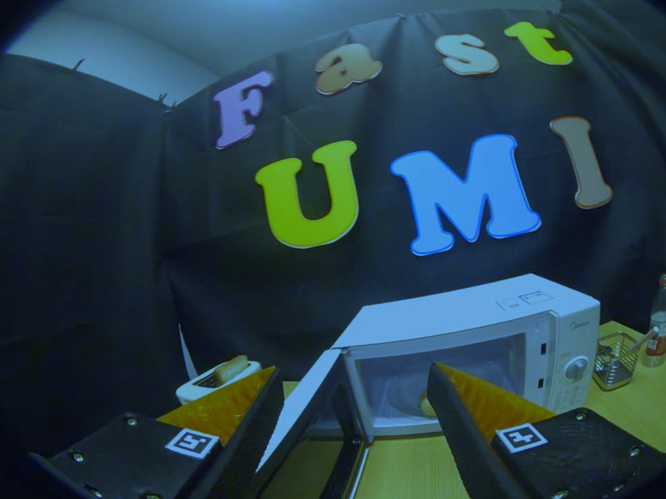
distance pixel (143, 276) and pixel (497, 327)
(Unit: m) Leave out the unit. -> 0.973
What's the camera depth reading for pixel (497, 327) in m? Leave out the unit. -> 0.326
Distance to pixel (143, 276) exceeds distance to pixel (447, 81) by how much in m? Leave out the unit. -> 0.140
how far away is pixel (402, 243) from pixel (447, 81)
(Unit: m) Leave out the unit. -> 0.575
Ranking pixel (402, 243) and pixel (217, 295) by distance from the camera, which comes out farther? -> pixel (217, 295)
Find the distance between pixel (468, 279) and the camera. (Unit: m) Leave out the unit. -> 0.666
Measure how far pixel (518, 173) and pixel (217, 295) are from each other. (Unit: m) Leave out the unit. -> 0.964
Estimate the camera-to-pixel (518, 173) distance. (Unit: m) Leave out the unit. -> 0.610
